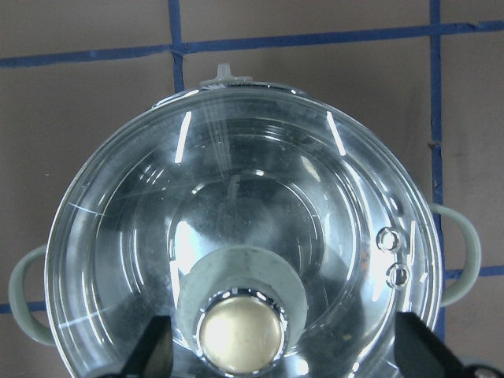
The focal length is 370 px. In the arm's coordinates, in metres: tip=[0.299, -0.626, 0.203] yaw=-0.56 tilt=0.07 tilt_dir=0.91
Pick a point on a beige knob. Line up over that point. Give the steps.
Beige knob: pixel (240, 335)
Where the gripper would land: (279, 315)
Gap right in the image ≈ -0.019 m
Gap up in the image ≈ -0.008 m
Image right, in the arm's axes = (cos(yaw), sin(yaw)) = (cos(-0.56), sin(-0.56)) = (0.847, -0.531)
Image up, in the arm's axes = (-sin(yaw), cos(yaw)) = (0.531, 0.847)
Move = gap right × image right + gap up × image up = -0.019 × (0.847, -0.531) + (-0.008) × (0.531, 0.847) = (-0.020, 0.003) m
New position = tip + move = (0.299, -0.626) + (-0.020, 0.003) = (0.279, -0.623) m
Length of the move = √((-0.020)² + 0.003²) = 0.02022 m
Lined up to begin with (within 0.02 m)? 0.02022 ≥ 0.02, so no
